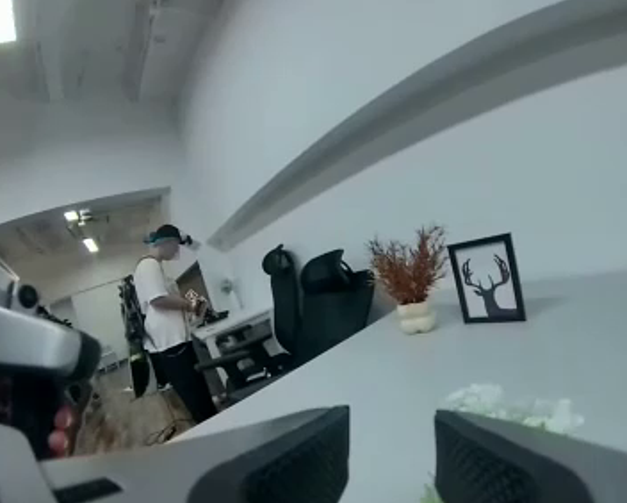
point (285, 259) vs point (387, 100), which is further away Point (285, 259).
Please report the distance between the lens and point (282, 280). 1687 mm.
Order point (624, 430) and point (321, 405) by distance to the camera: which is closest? Point (624, 430).
